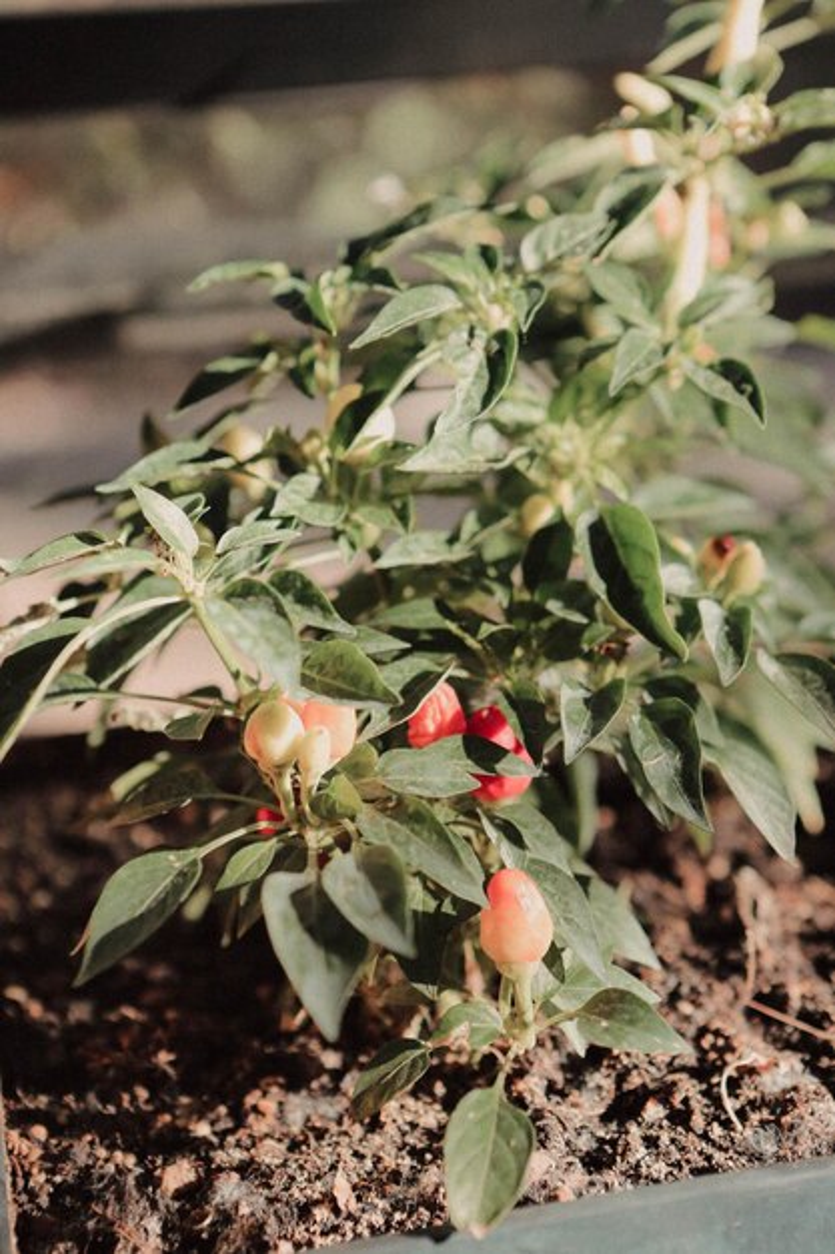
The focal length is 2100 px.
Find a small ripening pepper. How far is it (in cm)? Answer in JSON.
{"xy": [507, 742], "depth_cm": 51.8}
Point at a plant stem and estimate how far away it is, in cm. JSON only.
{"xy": [219, 644], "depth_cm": 49.3}
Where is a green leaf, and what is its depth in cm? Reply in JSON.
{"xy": [313, 946], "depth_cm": 44.0}
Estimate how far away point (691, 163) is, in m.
0.567
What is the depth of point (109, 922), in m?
0.462
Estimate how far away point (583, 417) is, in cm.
57.3
